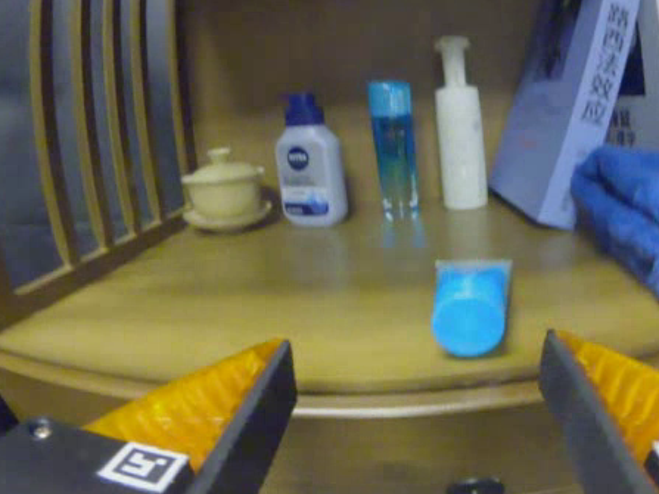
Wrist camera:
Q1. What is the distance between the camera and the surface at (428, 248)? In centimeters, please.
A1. approximately 35.3 cm

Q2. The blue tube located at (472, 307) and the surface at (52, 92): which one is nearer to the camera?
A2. the blue tube located at (472, 307)

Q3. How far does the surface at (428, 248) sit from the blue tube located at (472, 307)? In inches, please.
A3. approximately 6.7 in

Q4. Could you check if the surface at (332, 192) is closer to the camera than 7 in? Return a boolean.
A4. false

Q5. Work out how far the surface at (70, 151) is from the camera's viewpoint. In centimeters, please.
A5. approximately 54.0 cm

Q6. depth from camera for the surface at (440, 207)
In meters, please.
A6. approximately 0.471 m

